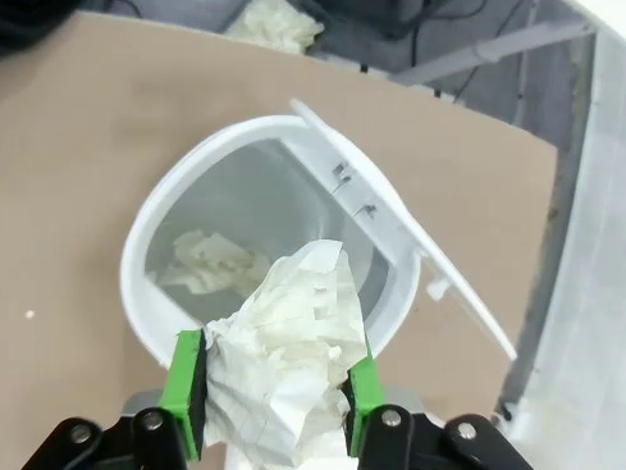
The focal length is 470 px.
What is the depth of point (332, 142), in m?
0.199
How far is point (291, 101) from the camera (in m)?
0.328
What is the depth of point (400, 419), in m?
0.101
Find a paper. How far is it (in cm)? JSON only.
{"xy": [283, 354], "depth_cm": 12.5}
